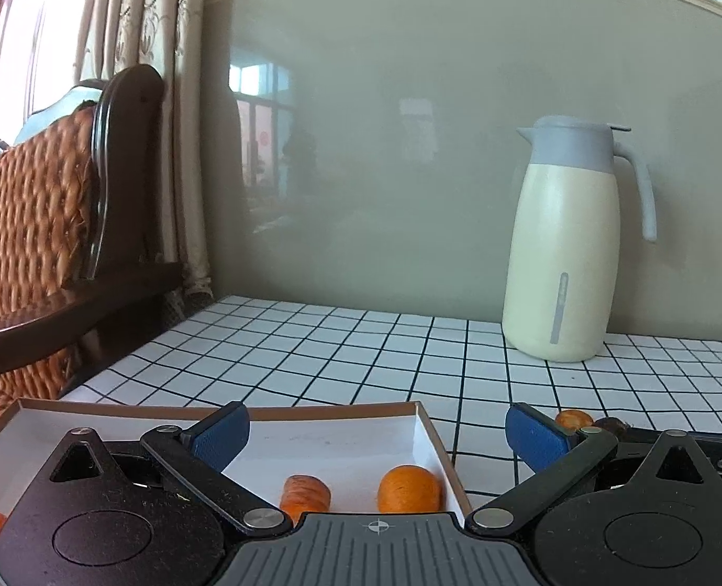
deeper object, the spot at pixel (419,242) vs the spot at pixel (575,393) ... the spot at pixel (419,242)
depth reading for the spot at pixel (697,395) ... 0.296 m
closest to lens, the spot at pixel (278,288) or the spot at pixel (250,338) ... the spot at pixel (250,338)
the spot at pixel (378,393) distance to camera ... 0.348 m
